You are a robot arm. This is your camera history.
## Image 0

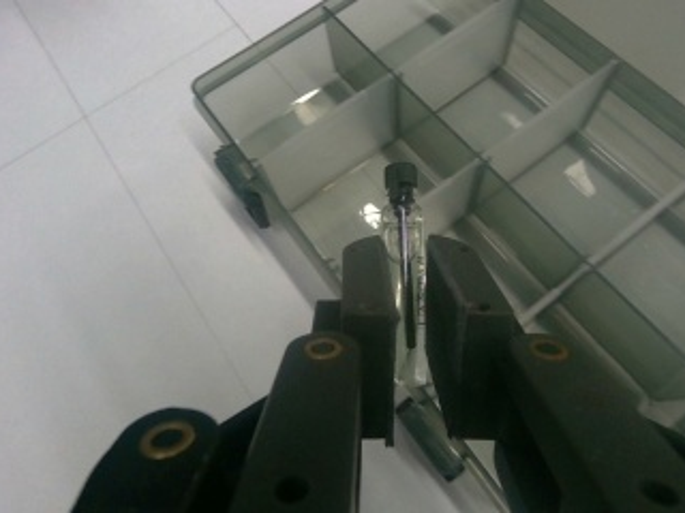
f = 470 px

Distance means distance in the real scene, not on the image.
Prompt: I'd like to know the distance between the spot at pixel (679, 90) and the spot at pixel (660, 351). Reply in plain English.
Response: 13.3 cm

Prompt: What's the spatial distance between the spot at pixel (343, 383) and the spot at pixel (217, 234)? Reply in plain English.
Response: They're about 15.6 cm apart.

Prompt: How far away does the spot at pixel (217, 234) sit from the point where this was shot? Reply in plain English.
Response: Approximately 20.6 cm.

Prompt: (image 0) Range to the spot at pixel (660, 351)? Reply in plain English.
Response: 13.0 cm from the camera.

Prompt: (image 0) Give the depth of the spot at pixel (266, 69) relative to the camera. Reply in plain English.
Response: The depth is 19.4 cm.

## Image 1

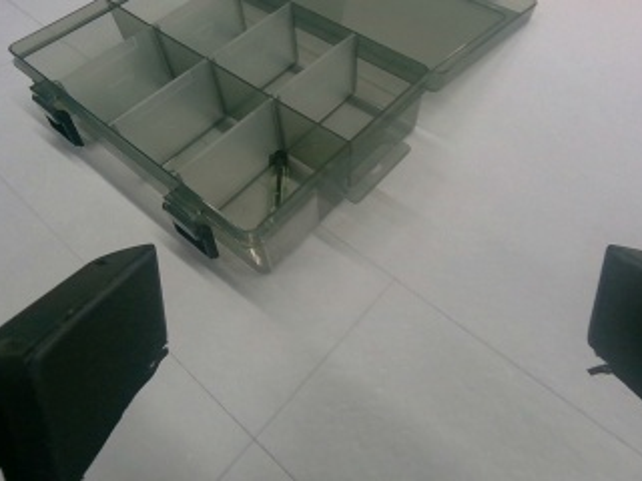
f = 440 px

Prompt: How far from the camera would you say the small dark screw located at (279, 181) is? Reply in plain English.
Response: 23.5 cm from the camera.

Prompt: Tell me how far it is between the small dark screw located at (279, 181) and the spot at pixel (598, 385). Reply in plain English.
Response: roughly 17.5 cm

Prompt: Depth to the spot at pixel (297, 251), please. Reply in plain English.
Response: 21.6 cm or so.

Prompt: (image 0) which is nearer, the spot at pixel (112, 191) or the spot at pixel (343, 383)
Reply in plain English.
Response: Pretty sure it's the spot at pixel (343, 383).

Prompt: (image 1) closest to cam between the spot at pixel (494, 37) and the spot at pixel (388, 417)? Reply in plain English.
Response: The spot at pixel (388, 417).

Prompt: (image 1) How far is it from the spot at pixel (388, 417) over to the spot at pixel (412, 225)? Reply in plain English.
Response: About 9.3 cm apart.

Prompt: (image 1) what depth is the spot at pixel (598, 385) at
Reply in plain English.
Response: 17.7 cm.

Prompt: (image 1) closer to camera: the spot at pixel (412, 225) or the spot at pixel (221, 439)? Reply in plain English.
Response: Going with the spot at pixel (221, 439).

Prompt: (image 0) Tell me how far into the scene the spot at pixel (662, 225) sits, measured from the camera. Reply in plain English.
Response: 17.6 cm from the camera.

